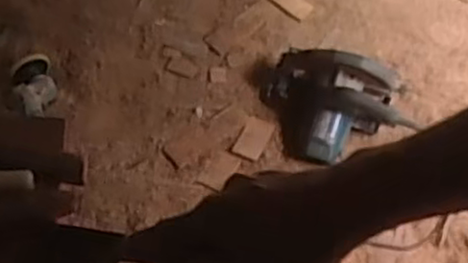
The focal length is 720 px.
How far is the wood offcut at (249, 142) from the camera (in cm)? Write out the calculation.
Opposite edges: (265, 119), (242, 159)
Real size ≈ 9.4 cm
Size in pixels = sqrt((265 - 242)^2 + (159 - 119)^2) = 46 px
Depth = focal length * real size / size in pixels = 720 * 9.4 / 46 = 147.1 cm
